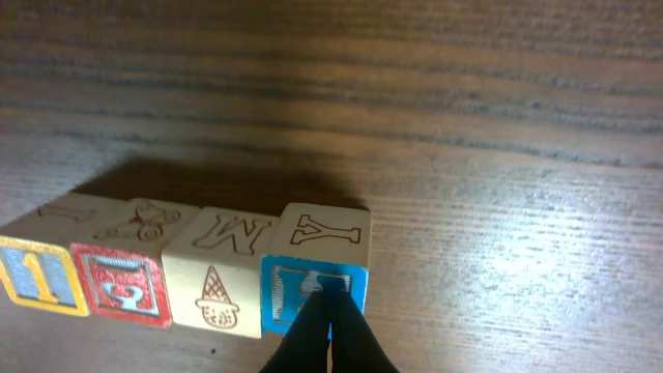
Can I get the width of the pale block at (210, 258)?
1.1 in.

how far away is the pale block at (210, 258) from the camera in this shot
3.7 in.

